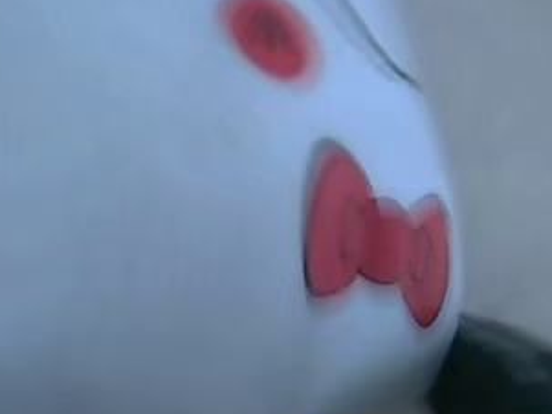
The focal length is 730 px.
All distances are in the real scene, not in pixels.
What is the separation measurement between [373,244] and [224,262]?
2.4cm

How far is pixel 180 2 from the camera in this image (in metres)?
0.073

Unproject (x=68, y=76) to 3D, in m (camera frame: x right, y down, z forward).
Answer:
(-0.018, -0.012, 0.063)

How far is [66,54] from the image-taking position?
0.208 feet

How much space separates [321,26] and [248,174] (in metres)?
0.028

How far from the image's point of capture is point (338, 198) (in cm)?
7.7

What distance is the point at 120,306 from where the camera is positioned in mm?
60

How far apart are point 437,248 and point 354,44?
1.06 inches

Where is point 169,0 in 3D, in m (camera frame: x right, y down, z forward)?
(-0.011, -0.020, 0.072)

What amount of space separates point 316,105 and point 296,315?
0.077 feet

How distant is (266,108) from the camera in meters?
0.072

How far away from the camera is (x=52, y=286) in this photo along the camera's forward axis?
0.194 ft

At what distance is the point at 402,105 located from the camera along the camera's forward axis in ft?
0.323

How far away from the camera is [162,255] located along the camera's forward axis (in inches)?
2.34

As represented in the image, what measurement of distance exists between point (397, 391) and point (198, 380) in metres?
0.036

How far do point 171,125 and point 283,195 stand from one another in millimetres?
12

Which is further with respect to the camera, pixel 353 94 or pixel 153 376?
pixel 353 94

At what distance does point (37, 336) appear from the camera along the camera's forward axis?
0.190ft

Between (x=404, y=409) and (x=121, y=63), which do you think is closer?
(x=121, y=63)

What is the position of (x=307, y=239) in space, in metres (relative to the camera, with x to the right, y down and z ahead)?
(0.003, 0.003, 0.071)
